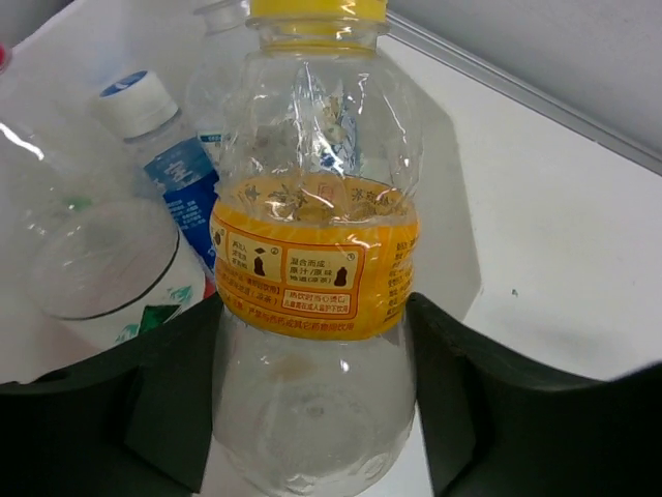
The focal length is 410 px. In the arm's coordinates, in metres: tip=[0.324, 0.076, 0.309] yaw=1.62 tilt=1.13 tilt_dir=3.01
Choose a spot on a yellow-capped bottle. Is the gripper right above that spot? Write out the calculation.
Yellow-capped bottle: at (316, 259)
Spot straight below the gripper: (316, 299)
Error right in the image ≈ -0.014 m
Error up in the image ≈ 0.006 m
Image right, in the arm's axes = (cos(yaw), sin(yaw)) = (cos(1.62), sin(1.62)) = (-0.049, 0.999)
Image up, in the arm's axes = (-sin(yaw), cos(yaw)) = (-0.999, -0.049)
Move = error right × image right + error up × image up = -0.014 × (-0.049, 0.999) + 0.006 × (-0.999, -0.049) = (-0.005, -0.014) m
Goal = tip + move = (0.324, 0.076) + (-0.005, -0.014) = (0.319, 0.062) m
Length of the move = √((-0.005)² + (-0.014)²) = 0.015 m
Lined up (within 0.02 m)? 0.015 < 0.02, so yes
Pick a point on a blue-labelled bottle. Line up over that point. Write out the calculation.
Blue-labelled bottle: at (171, 176)
Spot straight below the gripper: (316, 299)
Error right in the image ≈ -0.055 m
Error up in the image ≈ 0.064 m
Image right, in the arm's axes = (cos(yaw), sin(yaw)) = (cos(1.62), sin(1.62)) = (-0.049, 0.999)
Image up, in the arm's axes = (-sin(yaw), cos(yaw)) = (-0.999, -0.049)
Move = error right × image right + error up × image up = -0.055 × (-0.049, 0.999) + 0.064 × (-0.999, -0.049) = (-0.061, -0.058) m
Goal = tip + move = (0.324, 0.076) + (-0.061, -0.058) = (0.263, 0.018) m
Length of the move = √((-0.061)² + (-0.058)²) = 0.084 m
Lined up to begin with (within 0.02 m)? 0.084 ≥ 0.02, so no
